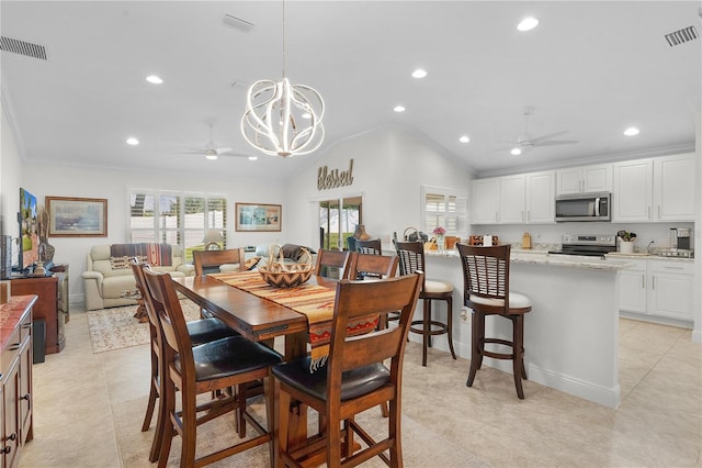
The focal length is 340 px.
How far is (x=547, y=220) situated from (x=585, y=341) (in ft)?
12.7

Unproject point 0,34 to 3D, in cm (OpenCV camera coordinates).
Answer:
(-292, -166, 286)

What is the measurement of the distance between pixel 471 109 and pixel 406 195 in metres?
1.55

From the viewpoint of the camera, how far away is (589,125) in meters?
4.68

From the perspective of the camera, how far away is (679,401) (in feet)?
8.27

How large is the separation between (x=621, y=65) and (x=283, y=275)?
12.9ft

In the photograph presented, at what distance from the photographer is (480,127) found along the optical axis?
17.1ft

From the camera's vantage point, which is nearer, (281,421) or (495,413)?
(281,421)

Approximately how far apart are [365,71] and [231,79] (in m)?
1.52

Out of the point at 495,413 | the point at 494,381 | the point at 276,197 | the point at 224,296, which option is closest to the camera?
the point at 224,296

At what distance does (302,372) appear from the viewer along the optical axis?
153 centimetres

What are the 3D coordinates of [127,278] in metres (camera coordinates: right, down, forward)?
(-3.56, 0.71, 5.47)

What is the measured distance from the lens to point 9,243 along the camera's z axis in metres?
3.37

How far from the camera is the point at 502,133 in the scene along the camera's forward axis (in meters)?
5.24

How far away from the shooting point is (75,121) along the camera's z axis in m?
4.61

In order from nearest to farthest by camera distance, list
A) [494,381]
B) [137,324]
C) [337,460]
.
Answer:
[337,460] < [494,381] < [137,324]

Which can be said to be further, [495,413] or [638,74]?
[638,74]

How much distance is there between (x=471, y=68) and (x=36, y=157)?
6584 millimetres

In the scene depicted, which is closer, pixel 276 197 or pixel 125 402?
pixel 125 402

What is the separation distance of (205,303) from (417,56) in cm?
313

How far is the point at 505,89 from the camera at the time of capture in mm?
4082

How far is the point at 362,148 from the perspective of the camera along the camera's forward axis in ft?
18.8

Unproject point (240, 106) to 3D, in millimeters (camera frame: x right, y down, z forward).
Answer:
(-1485, -1722, 4617)
